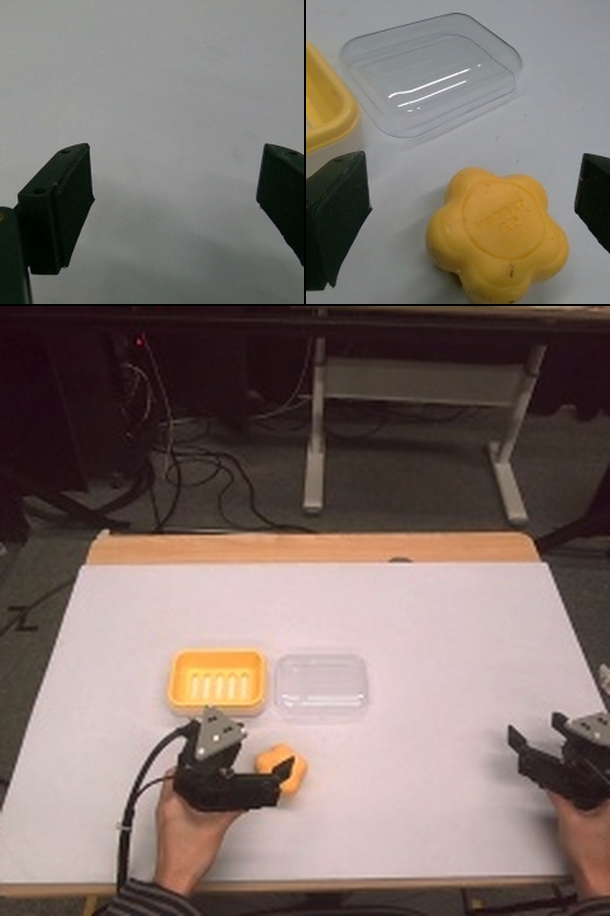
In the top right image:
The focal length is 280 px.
In this photo, of the point at column 381, row 239 and the yellow flower-shaped soap near column 499, row 232, the one closer to the camera is the yellow flower-shaped soap near column 499, row 232.
The camera depth at the point at column 425, row 75 is 23 cm.
Looking through the camera, the point at column 563, row 183 is about 18 cm away.
Measured from the camera, the point at column 537, row 150 is 20 cm away.
By my estimate, the point at column 364, row 56 is 23 cm from the camera.
The image puts the point at column 542, row 14 at a depth of 32 cm.
distance from the yellow flower-shaped soap near column 499, row 232 to the point at column 364, row 56 is roughly 19 cm
